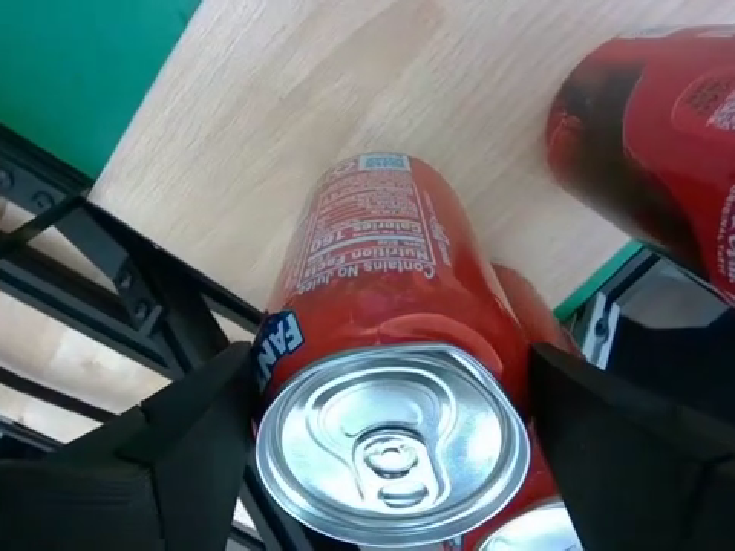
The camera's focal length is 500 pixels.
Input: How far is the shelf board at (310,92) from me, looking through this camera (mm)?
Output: 175 millimeters
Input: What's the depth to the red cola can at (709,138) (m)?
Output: 0.11 meters
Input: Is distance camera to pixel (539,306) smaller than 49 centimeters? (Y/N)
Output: Y
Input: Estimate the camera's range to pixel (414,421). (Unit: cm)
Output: 9 centimeters
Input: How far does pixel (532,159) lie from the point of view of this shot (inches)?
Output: 8 inches
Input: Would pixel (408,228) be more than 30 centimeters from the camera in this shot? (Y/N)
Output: N
